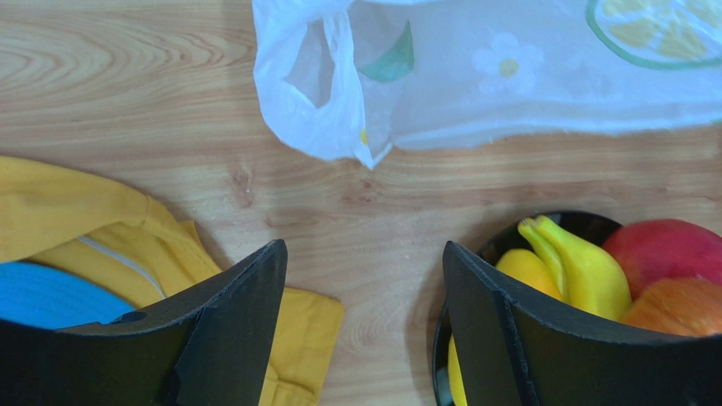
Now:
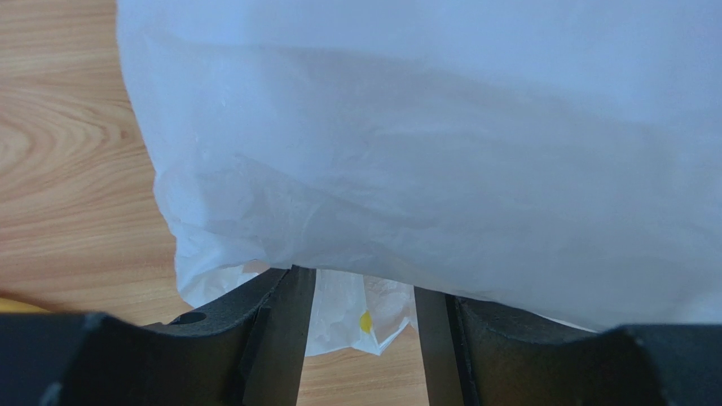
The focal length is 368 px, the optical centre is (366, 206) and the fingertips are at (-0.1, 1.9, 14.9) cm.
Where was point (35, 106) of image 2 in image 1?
[118, 33]
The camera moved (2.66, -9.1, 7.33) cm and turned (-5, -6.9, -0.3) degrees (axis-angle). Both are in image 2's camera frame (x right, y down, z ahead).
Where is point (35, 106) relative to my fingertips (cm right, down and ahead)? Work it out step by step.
Match in image 1: (118, 33)
Lens distortion: small
Corrected for the turn = (118, 33) rotated by (5, 6.9, 0.3) degrees = (170, 5)
Disparity in x = 170 − 35 = 135 px
Pixels from centre = 170 − 366 = -196 px
Depth = (focal length × move right − pixels from centre × move ahead) / disparity = (368 × 2.66 − (-196) × 7.33) / 135 = (978.88 − (-1436.68)) / 135 = 2415.56 / 135 = 17.9 cm
Right of the camera ≈ -16.3 cm
Down from the camera ≈ -4.9 cm
Offset = (right, down, depth) − fingertips = (-16.3, -4.9, 17.9) − (-0.1, 1.9, 14.9) = (-16.2, -6.8, 3.0) cm
If I closed now, would that point be between the fingertips? no
